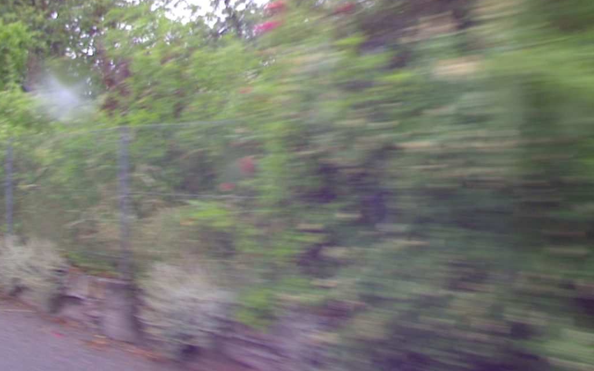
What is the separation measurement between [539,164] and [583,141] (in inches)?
7.1

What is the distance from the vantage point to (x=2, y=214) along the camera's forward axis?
666 centimetres

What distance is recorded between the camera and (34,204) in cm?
604

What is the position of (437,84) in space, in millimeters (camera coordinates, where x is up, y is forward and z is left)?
(463, 2680, -661)

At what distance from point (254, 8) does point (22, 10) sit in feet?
59.8

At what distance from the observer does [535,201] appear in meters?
2.19

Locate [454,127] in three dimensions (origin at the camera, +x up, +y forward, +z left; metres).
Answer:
(0.26, 2.63, -0.72)

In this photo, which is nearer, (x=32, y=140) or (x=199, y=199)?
(x=199, y=199)

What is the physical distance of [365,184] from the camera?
3.62m

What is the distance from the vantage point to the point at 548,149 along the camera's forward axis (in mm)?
2222

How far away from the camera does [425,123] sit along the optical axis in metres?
2.85

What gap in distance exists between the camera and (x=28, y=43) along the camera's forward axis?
13220 mm

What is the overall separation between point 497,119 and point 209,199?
131 inches

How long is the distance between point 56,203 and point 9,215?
1.71 ft

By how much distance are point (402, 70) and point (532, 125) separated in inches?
25.1

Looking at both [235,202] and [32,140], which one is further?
[32,140]

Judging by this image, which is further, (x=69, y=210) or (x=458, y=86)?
(x=69, y=210)

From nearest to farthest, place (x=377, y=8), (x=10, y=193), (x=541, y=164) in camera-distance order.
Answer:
(x=541, y=164), (x=377, y=8), (x=10, y=193)

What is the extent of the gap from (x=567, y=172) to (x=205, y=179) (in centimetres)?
455

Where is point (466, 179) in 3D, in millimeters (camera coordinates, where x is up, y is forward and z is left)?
(28, 2289, -669)

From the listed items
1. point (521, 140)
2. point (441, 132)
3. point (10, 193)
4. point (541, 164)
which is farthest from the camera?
point (10, 193)

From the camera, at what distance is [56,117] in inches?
262

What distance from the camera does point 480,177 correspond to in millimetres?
2258
